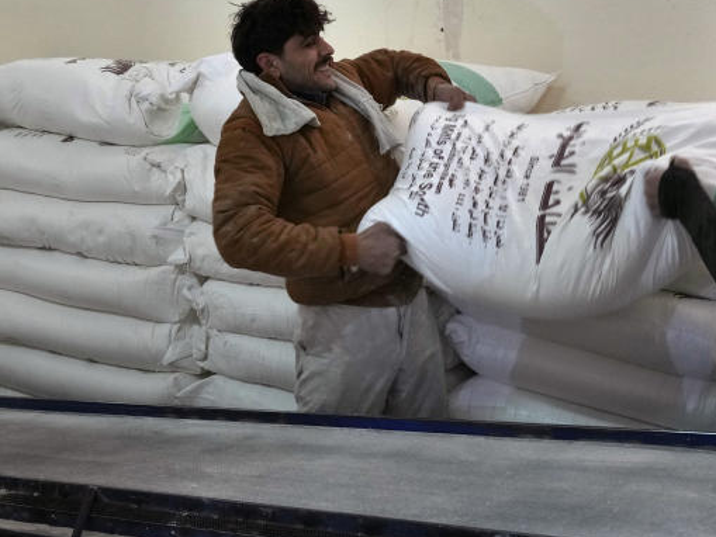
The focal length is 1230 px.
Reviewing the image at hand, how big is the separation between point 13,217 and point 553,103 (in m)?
1.59

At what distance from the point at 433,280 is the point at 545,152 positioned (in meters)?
0.33

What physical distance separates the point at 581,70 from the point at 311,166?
3.48 ft

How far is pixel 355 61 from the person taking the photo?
2.78m

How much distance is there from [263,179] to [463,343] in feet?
1.83

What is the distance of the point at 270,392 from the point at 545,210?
45.8 inches

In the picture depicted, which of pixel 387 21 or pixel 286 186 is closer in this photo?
pixel 286 186

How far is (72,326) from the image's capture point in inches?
139

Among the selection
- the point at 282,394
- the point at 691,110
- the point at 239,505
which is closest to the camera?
the point at 239,505

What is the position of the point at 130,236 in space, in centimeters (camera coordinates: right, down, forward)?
(-62, -9, 335)

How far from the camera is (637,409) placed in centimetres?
240

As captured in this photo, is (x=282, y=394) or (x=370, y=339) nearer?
(x=370, y=339)

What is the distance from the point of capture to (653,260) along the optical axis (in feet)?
7.01

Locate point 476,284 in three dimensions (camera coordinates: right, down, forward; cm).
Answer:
(22, 3, 235)

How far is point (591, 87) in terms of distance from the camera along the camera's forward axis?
3228 millimetres

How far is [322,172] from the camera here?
249cm

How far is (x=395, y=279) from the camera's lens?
8.25 ft

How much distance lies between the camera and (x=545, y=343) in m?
2.51

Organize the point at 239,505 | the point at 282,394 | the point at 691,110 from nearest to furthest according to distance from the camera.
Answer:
the point at 239,505, the point at 691,110, the point at 282,394

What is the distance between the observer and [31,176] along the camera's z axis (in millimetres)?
3534

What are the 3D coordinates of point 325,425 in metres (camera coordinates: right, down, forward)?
(-0.06, 0.30, 2.33)

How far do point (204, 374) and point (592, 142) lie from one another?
4.85 feet

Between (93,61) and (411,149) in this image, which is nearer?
(411,149)
